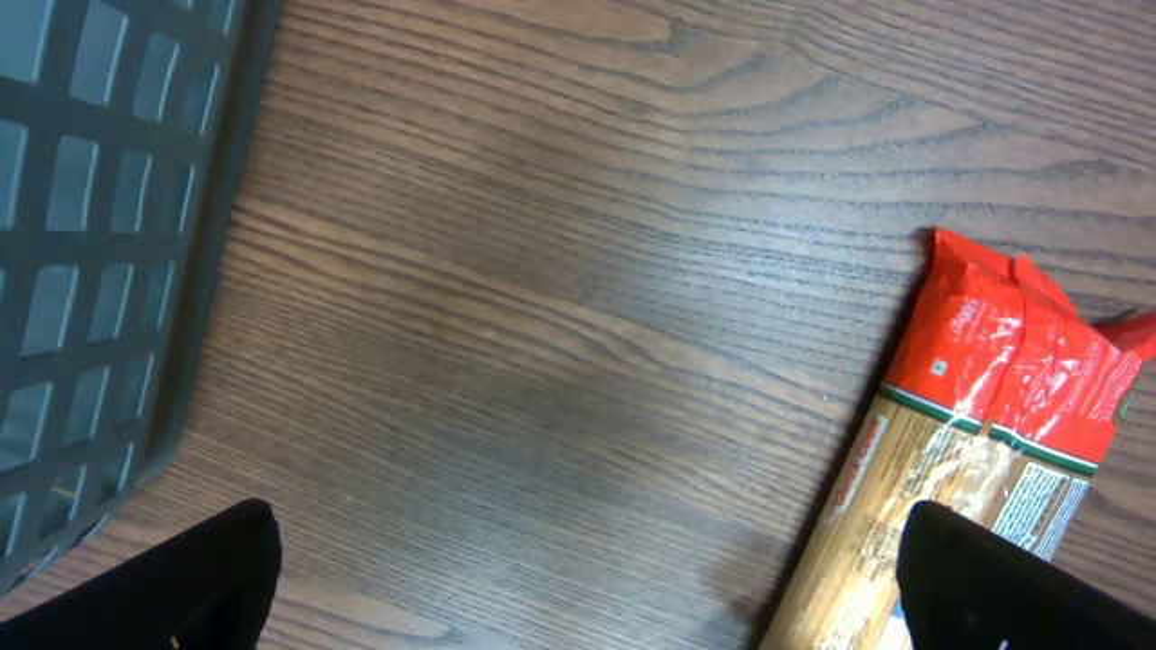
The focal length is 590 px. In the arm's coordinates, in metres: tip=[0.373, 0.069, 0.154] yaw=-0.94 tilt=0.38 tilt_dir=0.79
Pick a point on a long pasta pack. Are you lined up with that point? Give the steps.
Long pasta pack: pixel (1005, 390)
Going straight down, the gripper lands at: (602, 377)
Gap right in the picture ≈ 0.148 m
Gap up in the picture ≈ 0.004 m
Picture right, in the arm's axes = (cos(yaw), sin(yaw)) = (cos(-0.94), sin(-0.94)) = (0.590, -0.808)
Picture up, in the arm's axes = (-sin(yaw), cos(yaw)) = (0.808, 0.590)
Move = gap right × picture right + gap up × picture up = 0.148 × (0.590, -0.808) + 0.004 × (0.808, 0.590) = (0.091, -0.117) m
Target = tip + move = (0.373, 0.069) + (0.091, -0.117) = (0.464, -0.048) m
Length of the move = √(0.091² + (-0.117)²) = 0.148 m
Lined up (within 0.02 m)? 0.148 ≥ 0.02, so no
